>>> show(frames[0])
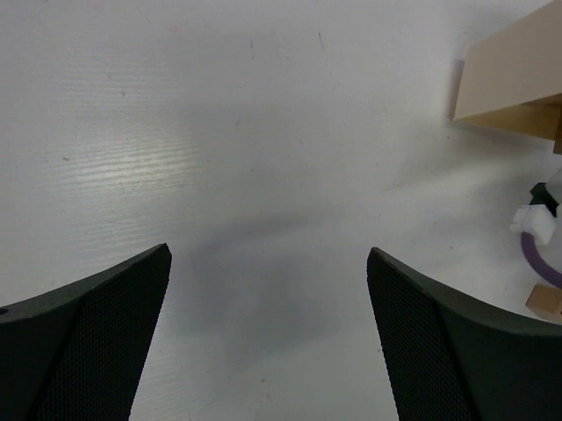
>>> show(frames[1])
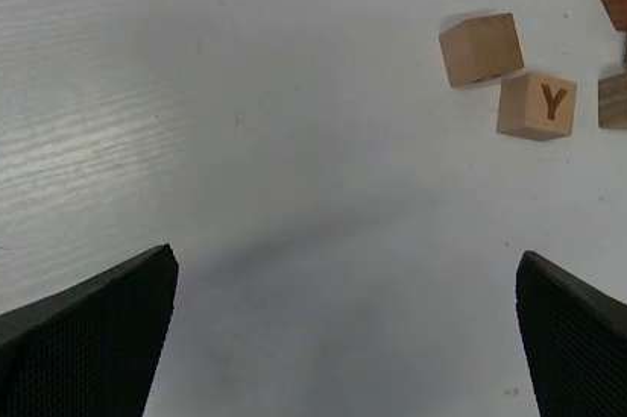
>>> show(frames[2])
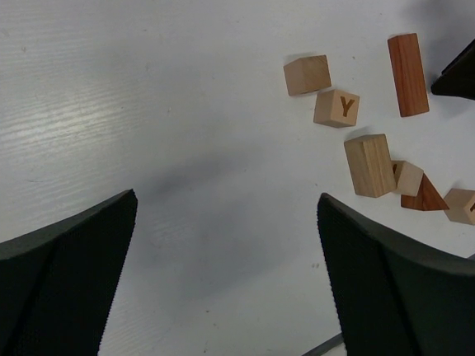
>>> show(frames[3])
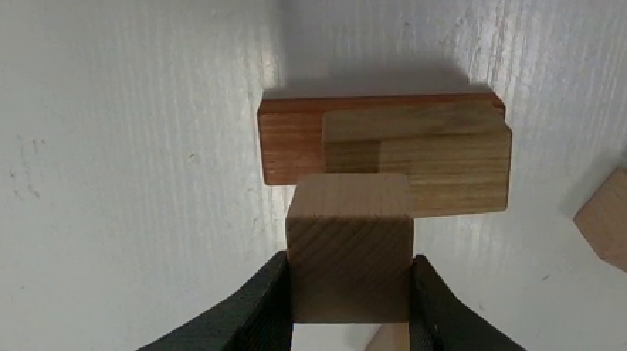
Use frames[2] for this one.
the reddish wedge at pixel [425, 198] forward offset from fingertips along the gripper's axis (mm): 110
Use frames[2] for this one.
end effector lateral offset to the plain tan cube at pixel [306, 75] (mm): right by 66
